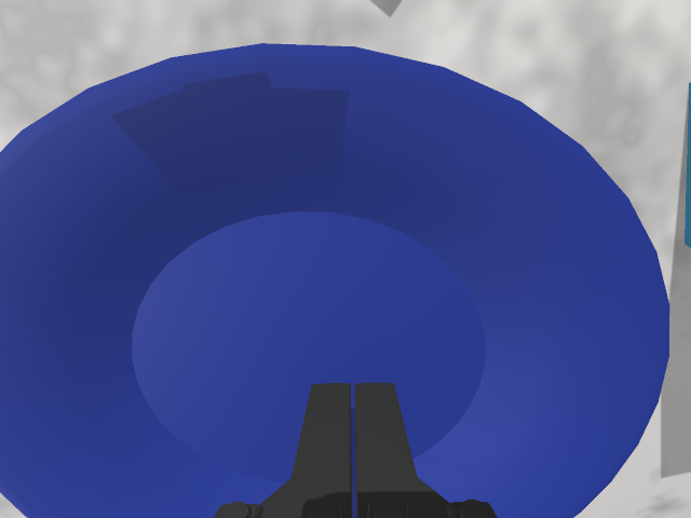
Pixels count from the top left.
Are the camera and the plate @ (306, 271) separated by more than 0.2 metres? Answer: no
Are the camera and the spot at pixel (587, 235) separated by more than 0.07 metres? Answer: yes
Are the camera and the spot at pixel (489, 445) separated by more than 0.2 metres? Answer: no
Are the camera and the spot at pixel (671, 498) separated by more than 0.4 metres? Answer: no
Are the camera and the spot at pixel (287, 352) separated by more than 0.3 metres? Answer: no
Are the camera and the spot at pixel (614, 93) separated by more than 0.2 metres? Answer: no
